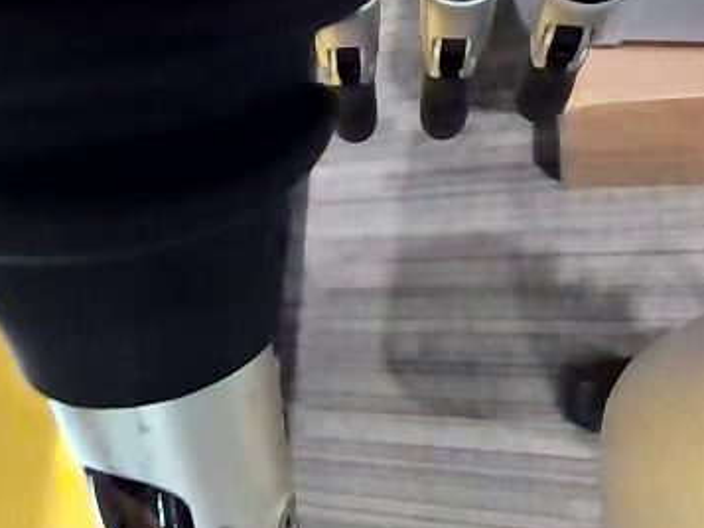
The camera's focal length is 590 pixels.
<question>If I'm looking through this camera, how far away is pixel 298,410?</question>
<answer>Approx. 655 millimeters.</answer>
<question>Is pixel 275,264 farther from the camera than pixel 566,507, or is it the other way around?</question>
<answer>Pixel 566,507.</answer>
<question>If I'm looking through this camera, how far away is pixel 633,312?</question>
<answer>Approx. 563 millimeters.</answer>
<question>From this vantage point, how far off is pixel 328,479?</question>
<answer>Approx. 630 millimeters.</answer>
